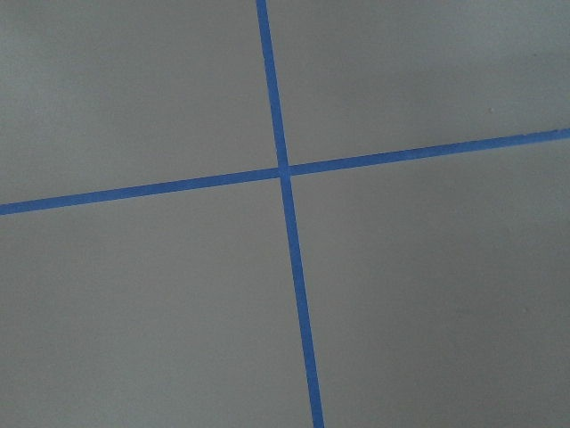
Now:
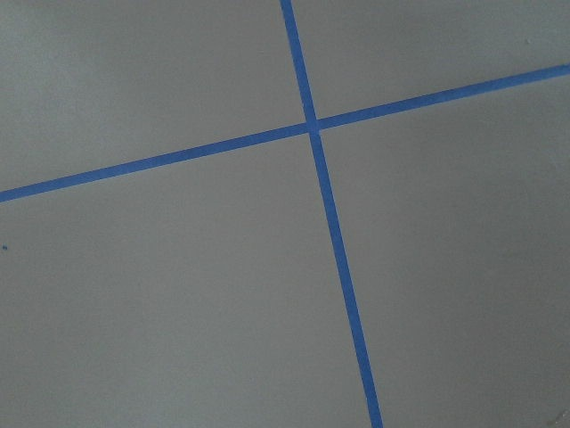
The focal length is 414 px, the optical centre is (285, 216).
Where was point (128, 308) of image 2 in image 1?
[86, 336]
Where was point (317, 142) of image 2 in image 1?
[287, 186]
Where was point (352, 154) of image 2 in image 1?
[319, 202]
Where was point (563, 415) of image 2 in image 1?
out of view
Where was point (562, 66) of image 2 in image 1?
[522, 136]
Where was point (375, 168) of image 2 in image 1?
[340, 217]
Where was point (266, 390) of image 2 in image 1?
out of view
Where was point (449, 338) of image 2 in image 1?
[399, 388]
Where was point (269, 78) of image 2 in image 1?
[246, 122]
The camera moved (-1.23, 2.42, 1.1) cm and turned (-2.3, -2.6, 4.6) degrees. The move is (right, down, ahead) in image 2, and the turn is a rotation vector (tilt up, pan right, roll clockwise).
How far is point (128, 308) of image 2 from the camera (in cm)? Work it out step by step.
In image 1: (86, 336)
Lens distortion: small
With the camera's turn undone = (86, 336) rotated by (2.3, 2.6, -4.6) degrees = (120, 330)
Parallax in y = 330 - 308 = 22 px
Pixels from centre = 330 - 216 = 114 px
Depth = (focal length · move down - pixels from centre · move ahead) / parallax = (414 · 2.42 - 114 · 1.1) / 22 = (1001.88 - 125.4) / 22 = 876.48 / 22 = 39.8 cm
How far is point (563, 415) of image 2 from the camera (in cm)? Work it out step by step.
In image 1: out of view, so can't triangulate
Depth by eye ≈ 36.5 cm
